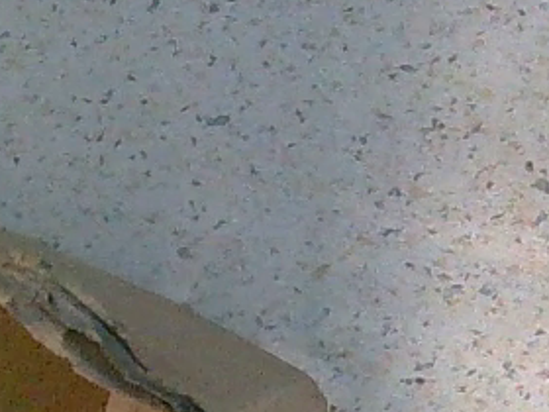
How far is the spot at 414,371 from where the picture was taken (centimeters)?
23.1

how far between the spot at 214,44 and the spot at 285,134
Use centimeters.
3.9

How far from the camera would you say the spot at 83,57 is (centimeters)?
26.1

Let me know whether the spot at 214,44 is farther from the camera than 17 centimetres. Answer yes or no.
yes

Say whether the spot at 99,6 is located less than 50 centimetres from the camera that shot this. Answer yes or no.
yes

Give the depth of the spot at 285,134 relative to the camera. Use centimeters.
25.0

